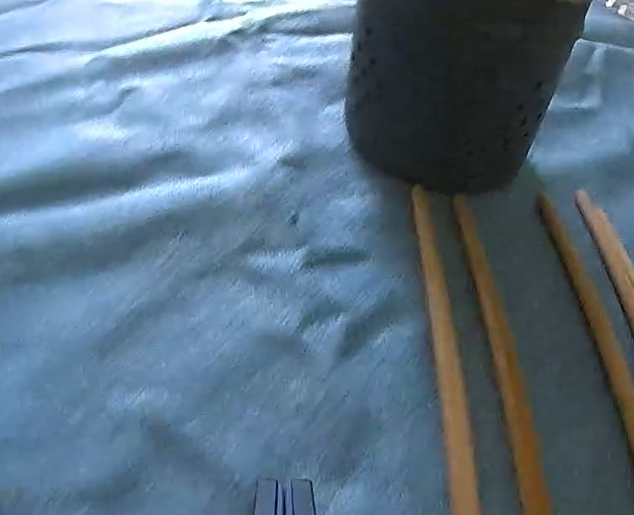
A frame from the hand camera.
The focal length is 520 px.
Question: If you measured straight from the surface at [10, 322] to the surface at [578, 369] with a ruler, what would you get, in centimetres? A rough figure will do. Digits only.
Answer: 18

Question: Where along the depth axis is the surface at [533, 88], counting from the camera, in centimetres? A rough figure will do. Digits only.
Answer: 15

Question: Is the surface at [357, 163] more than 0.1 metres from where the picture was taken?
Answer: Yes

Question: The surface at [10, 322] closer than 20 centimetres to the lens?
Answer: Yes

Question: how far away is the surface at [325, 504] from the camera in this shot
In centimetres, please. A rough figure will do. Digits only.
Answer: 12

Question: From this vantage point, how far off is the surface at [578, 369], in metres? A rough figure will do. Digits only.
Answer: 0.15

